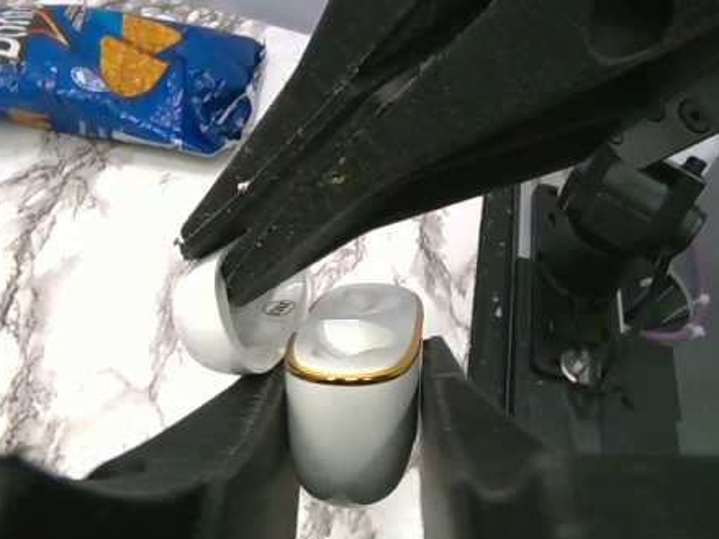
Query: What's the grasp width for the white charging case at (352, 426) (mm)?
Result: 22 mm
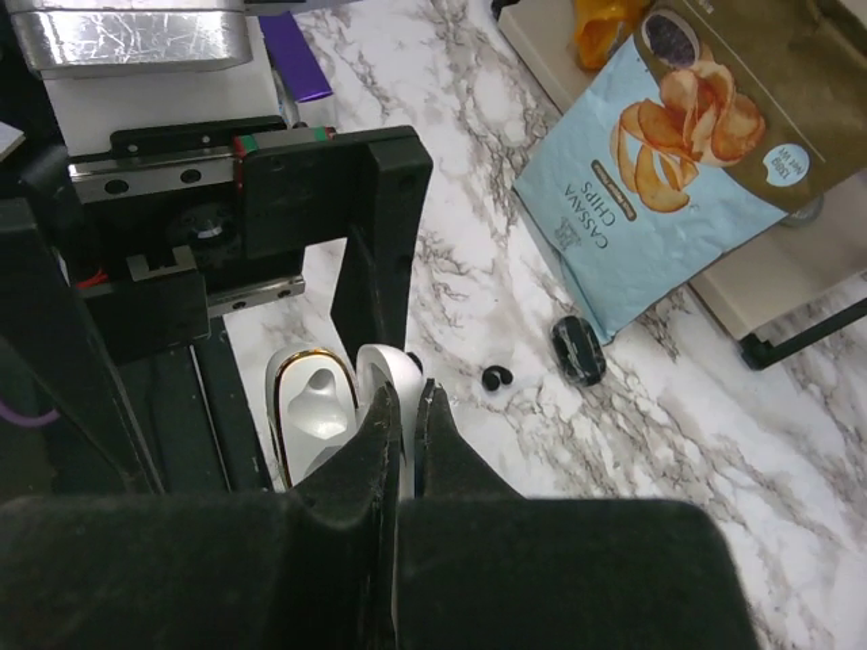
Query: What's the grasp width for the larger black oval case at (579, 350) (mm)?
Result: 39 mm
